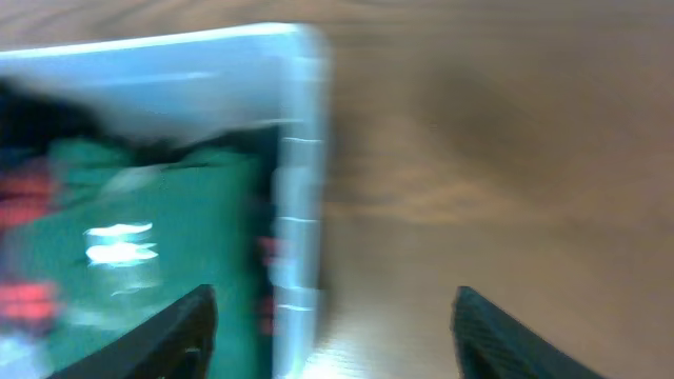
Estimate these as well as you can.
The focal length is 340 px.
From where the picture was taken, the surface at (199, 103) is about 34.6 centimetres away.
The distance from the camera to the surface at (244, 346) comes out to 22.4 centimetres.
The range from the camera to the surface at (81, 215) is 23.9 centimetres.
